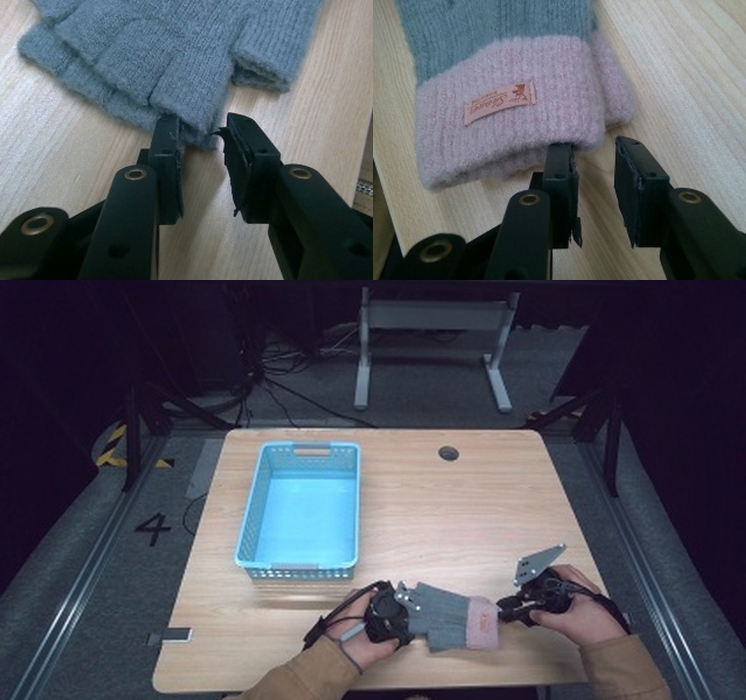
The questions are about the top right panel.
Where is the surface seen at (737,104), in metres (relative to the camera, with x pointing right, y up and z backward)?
(0.089, 0.018, -0.122)

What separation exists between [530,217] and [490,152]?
5.4 cm

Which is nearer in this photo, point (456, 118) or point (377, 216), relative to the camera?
point (456, 118)

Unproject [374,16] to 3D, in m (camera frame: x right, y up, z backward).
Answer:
(-0.121, 0.081, -0.171)

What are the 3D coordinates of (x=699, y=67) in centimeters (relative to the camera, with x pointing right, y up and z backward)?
(7.4, 3.8, -12.9)

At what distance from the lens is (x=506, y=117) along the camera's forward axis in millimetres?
111

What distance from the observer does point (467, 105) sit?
0.118 meters

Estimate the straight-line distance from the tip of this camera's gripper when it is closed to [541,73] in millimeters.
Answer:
43

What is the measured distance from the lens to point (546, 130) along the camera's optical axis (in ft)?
0.345

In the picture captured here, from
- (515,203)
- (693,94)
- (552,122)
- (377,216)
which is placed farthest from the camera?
(377,216)

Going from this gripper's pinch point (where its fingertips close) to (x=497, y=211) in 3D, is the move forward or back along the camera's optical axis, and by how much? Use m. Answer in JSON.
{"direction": "forward", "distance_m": 0.019}

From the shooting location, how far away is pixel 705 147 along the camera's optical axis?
121mm

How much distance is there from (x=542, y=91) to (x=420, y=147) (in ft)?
0.205

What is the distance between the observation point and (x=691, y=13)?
135 millimetres

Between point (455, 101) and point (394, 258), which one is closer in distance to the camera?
point (455, 101)

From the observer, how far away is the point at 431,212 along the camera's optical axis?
0.448 feet

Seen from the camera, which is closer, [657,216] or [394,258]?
[657,216]

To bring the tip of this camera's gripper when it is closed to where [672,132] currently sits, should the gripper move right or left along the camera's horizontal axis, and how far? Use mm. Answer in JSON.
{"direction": "right", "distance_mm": 43}

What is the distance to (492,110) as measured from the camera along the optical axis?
113mm

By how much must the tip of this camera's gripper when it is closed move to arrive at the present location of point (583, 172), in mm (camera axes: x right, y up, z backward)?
(-2, -10, -16)

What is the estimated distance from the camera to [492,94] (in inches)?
4.57

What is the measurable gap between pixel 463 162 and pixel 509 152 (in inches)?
0.79

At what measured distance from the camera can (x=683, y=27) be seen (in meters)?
0.135

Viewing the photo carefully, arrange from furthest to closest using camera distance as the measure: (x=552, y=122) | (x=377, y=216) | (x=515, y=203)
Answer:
(x=377, y=216) → (x=552, y=122) → (x=515, y=203)

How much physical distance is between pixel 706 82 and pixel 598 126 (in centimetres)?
7.4

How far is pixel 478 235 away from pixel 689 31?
0.154 meters
